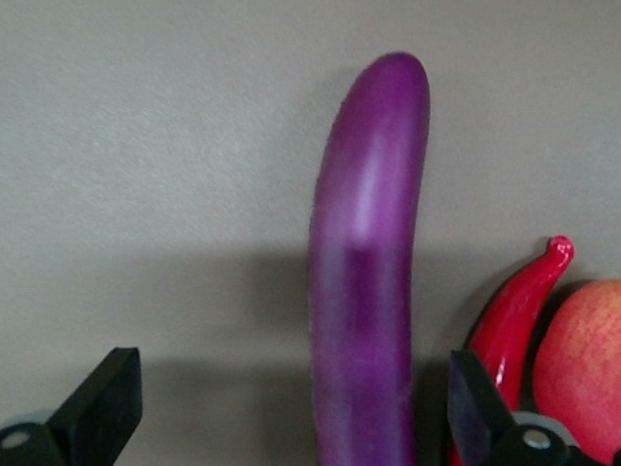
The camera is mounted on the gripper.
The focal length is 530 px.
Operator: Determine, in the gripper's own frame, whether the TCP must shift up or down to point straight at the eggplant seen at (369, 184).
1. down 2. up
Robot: 2
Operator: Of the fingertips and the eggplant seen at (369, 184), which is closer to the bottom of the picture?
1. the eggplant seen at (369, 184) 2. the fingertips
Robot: 2
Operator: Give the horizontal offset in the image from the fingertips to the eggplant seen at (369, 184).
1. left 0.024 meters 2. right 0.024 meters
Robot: 2
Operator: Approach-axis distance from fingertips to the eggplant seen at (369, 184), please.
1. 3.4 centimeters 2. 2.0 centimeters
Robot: 2
